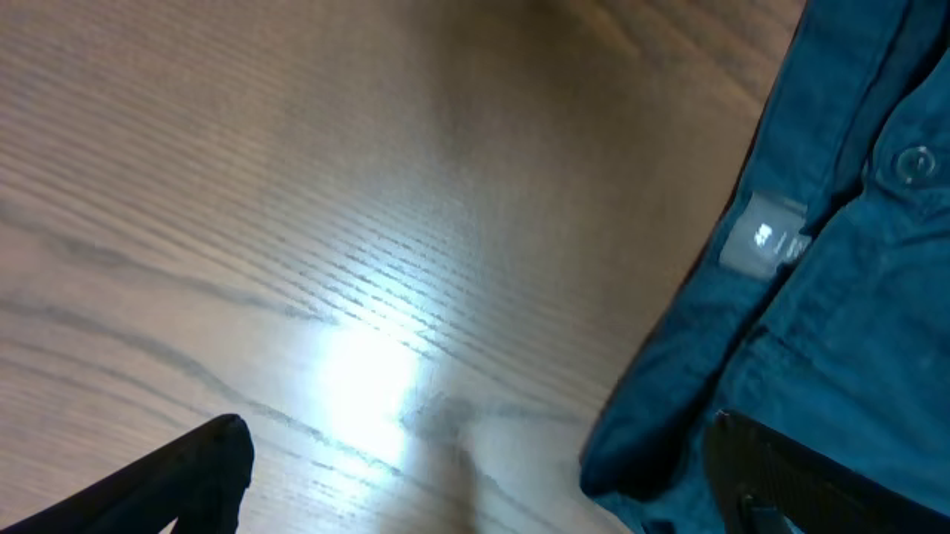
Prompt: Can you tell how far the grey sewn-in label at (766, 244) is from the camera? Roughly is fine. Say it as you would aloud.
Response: two hundred forty-four millimetres

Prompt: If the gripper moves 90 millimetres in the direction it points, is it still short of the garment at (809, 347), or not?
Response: yes

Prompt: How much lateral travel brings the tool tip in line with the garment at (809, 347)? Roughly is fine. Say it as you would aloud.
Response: right one hundred eighty-one millimetres

